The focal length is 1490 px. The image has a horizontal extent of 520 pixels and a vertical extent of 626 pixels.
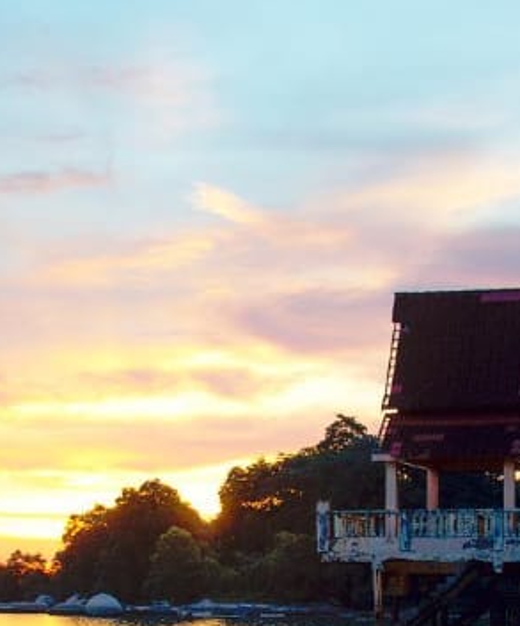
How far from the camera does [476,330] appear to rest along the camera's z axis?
135 ft

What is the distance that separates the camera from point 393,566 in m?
38.6

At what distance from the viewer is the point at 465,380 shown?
1572 inches

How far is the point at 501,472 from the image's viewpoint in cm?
4209

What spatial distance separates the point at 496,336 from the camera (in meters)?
40.8
